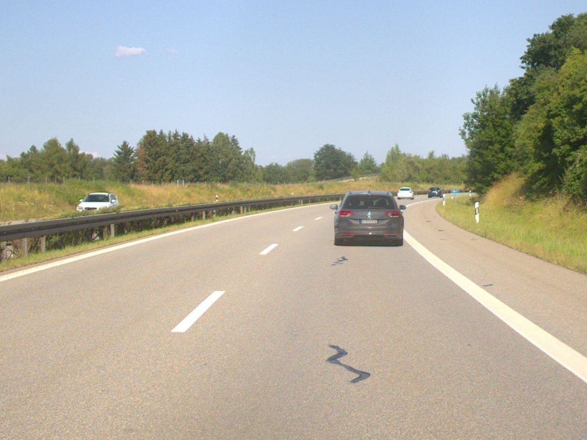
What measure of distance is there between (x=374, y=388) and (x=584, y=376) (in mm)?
1939

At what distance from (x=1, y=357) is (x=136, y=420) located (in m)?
3.83

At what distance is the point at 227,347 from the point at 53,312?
4242mm

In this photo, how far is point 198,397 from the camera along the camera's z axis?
35.7 ft

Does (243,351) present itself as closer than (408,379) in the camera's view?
No

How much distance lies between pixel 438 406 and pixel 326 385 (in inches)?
52.3

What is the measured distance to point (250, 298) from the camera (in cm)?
2020

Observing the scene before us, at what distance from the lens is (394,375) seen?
12263mm

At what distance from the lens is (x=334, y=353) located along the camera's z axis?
545 inches

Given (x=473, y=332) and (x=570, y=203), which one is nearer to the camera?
(x=473, y=332)

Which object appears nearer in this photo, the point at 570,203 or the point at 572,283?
the point at 572,283

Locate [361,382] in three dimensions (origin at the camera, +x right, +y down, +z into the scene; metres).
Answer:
(0.53, 1.27, 11.87)

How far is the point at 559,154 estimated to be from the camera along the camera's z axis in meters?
70.5

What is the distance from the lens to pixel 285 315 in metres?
17.7

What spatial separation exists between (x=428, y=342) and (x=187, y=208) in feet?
138

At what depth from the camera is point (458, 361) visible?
13.4 m

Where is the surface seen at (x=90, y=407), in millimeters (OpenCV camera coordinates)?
(-1391, 1276, 10376)

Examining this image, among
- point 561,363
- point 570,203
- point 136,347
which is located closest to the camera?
point 561,363

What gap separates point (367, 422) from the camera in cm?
988

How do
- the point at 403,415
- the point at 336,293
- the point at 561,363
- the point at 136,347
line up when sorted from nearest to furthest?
1. the point at 403,415
2. the point at 561,363
3. the point at 136,347
4. the point at 336,293

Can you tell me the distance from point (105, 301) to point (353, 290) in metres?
3.97

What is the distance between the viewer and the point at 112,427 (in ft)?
31.3

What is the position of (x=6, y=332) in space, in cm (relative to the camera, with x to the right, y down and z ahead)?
(-295, 115, 1558)
